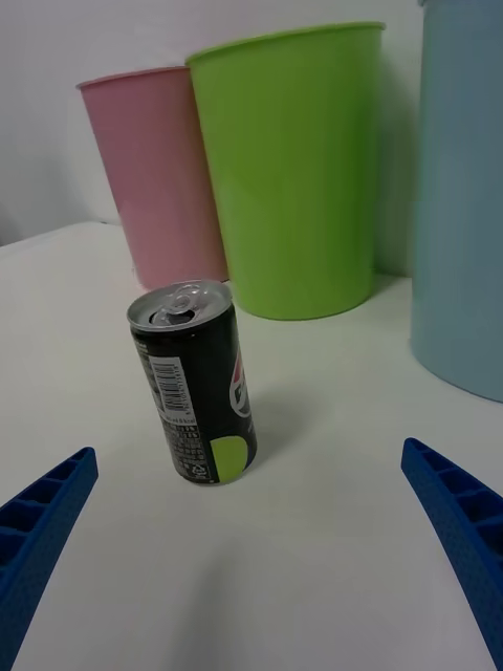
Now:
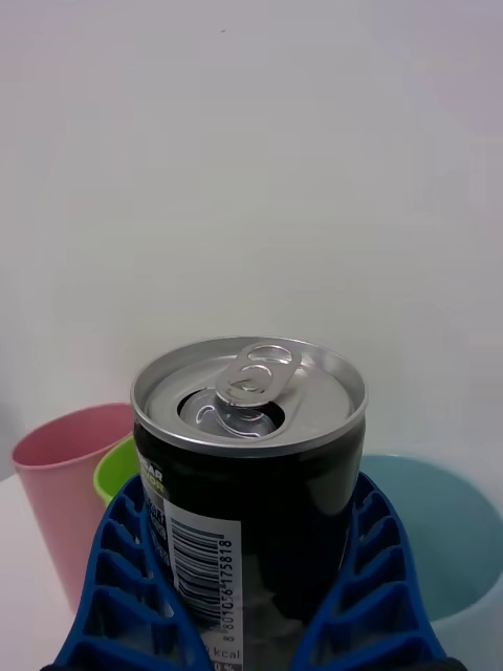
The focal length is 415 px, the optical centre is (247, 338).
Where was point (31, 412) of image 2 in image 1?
[84, 142]
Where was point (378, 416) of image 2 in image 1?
out of view
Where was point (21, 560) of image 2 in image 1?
[85, 266]
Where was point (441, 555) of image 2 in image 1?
out of view
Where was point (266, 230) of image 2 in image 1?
out of view
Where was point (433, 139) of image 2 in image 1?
out of view
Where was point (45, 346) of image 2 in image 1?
[100, 30]
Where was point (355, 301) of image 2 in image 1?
out of view
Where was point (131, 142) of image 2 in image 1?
out of view
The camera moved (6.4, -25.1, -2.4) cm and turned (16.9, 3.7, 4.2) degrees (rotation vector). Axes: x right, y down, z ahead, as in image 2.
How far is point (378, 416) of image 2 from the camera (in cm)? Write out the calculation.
Same point in image 1: out of view, so can't triangulate
Estimated depth: about 35.8 cm
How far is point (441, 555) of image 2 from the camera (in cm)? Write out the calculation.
Same point in image 1: out of view, so can't triangulate
Estimated depth: about 32.3 cm
